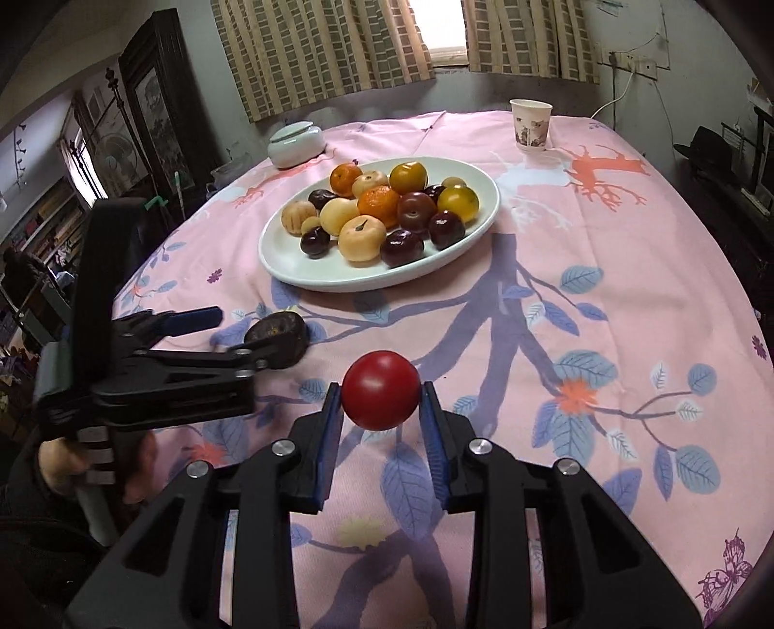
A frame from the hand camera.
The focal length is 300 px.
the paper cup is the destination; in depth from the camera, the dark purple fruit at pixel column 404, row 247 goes farther
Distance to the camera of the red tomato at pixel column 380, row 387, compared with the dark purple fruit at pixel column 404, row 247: closer.
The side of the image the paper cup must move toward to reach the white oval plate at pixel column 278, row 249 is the left.
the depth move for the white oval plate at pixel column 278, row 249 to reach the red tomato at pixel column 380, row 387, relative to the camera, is closer
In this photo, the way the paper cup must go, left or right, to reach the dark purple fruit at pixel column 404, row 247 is left.
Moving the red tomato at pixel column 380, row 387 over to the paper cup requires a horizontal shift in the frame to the right.
